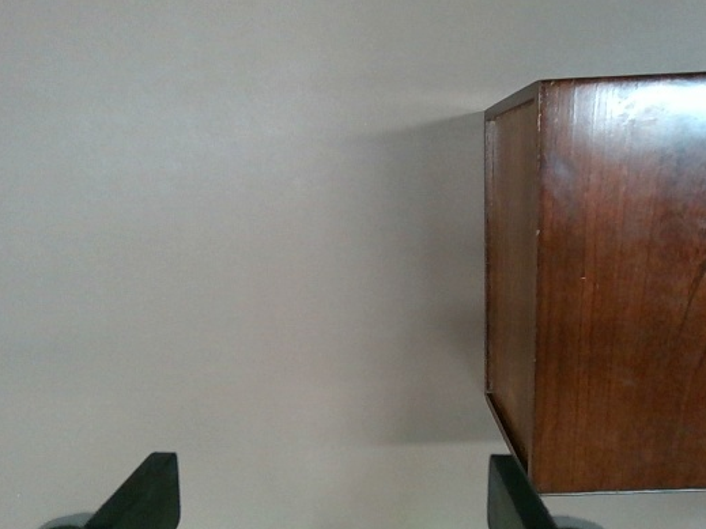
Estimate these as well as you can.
> what is distance of the box at (660, 278) to the camera
A. 238 mm
B. 81 mm
C. 139 mm
D. 408 mm
D
> what is distance of the spot at pixel (56, 473) to the camera
A. 7353 mm
B. 701 mm
C. 1535 mm
D. 3360 mm
B
> what is distance of the spot at pixel (236, 44) to the camera
A. 205 mm
B. 599 mm
C. 419 mm
D. 293 mm
B
> what is distance of the spot at pixel (131, 491) to the camera
A. 64 mm
B. 266 mm
C. 31 mm
D. 131 mm
D
> what is distance of the spot at pixel (23, 87) to the camera
A. 618 mm
B. 1311 mm
C. 291 mm
A
